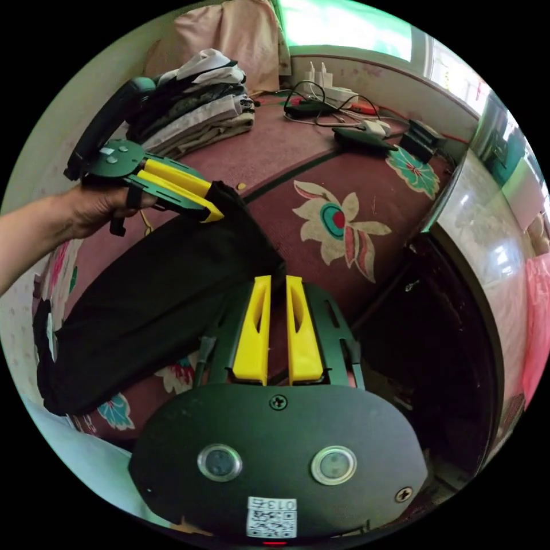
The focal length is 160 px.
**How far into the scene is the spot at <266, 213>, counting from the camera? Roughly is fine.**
30 cm

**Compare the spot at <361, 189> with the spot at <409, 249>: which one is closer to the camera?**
the spot at <409, 249>

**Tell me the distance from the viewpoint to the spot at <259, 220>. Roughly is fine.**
29 cm

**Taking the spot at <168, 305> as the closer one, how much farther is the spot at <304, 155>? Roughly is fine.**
9 cm

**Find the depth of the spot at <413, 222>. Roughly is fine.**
27 cm

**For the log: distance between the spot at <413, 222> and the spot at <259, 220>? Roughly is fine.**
34 cm

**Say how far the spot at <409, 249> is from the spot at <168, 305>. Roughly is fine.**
36 cm

